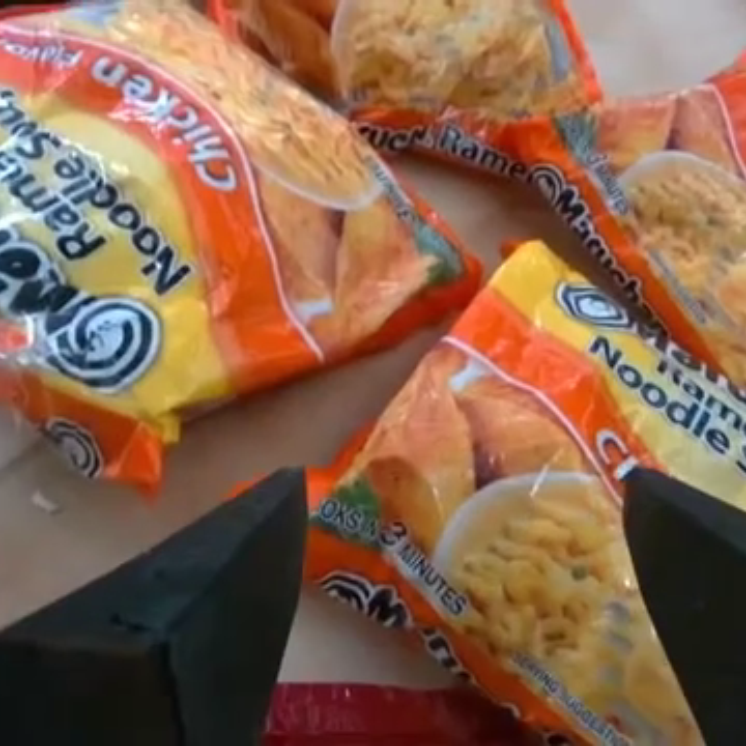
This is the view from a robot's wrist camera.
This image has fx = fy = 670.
Quick one: fingertip distance to the orange Maruchan packet at (141, 228)?
[1] 12.3 centimetres [2] 8.3 centimetres [3] 18.1 centimetres

2

Determine if the end effector, advanced 20 centimetres along its pointing direction, would still be short of the orange noodle packet at (713, 183).
[1] Yes [2] No

2

Side offset from my fingertips to the orange noodle packet at (713, 183)?
[1] 7.8 centimetres right [2] 7.8 centimetres left

1

